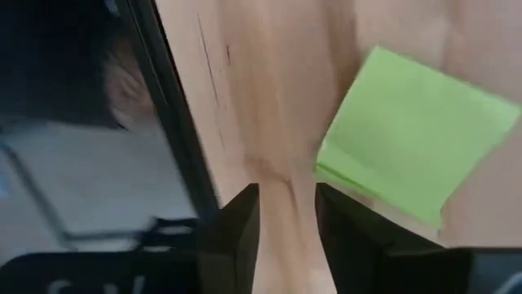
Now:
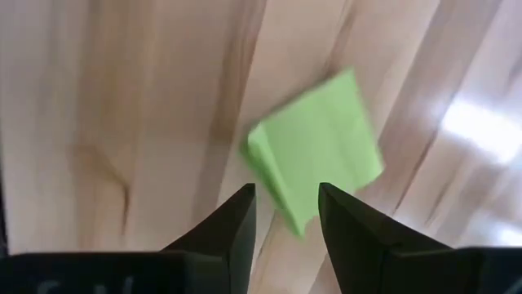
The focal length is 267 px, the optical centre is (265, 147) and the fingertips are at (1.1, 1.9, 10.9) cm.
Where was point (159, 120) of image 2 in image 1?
[297, 119]
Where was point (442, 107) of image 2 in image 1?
out of view
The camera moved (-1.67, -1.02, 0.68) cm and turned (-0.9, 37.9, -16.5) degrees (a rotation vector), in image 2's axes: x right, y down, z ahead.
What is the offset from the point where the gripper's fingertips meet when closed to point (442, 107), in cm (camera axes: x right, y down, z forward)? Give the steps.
Same point in image 1: out of view, so can't triangulate
Depth by eye ≈ 17.0 cm
Right of the camera = (x - centre x) * depth / focal length = (442 - 265) * 17.0 / 267 = 11.3 cm
Down from the camera = (y - centre y) * depth / focal length = (107 - 147) * 17.0 / 267 = -2.5 cm
From the fingertips = (right, down, depth) - fingertips = (11.3, -2.5, 17.0) - (1.1, 1.9, 10.9) = (10.2, -4.4, 6.1) cm
Between the fingers? no
